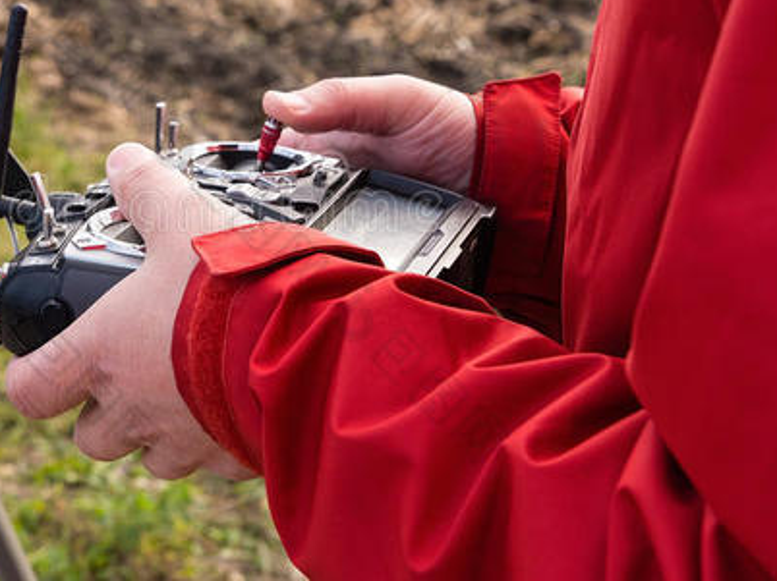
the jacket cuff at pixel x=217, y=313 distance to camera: 34.2 inches
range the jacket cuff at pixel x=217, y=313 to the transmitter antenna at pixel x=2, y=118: 6.5 inches
